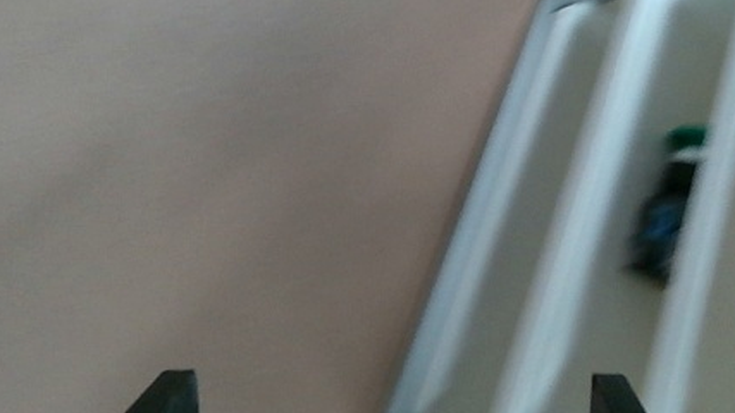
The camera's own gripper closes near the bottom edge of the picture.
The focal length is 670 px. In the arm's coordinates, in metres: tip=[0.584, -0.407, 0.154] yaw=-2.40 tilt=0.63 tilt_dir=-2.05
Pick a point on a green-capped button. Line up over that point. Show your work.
Green-capped button: at (670, 205)
Going straight down, the gripper lands at: (215, 338)
Offset right in the image ≈ 0.187 m
Offset up in the image ≈ 0.056 m
Image right, in the arm's axes = (cos(yaw), sin(yaw)) = (cos(-2.40), sin(-2.40)) = (-0.737, -0.675)
Image up, in the arm's axes = (-sin(yaw), cos(yaw)) = (0.675, -0.737)
Move = offset right · image right + offset up · image up = 0.187 · (-0.737, -0.675) + 0.056 · (0.675, -0.737) = (-0.100, -0.167) m
Target = tip + move = (0.584, -0.407) + (-0.100, -0.167) = (0.484, -0.574) m
Distance to move = √((-0.100)² + (-0.167)²) = 0.195 m
Lined up before the move (within 0.02 m)? 0.195 ≥ 0.02, so no
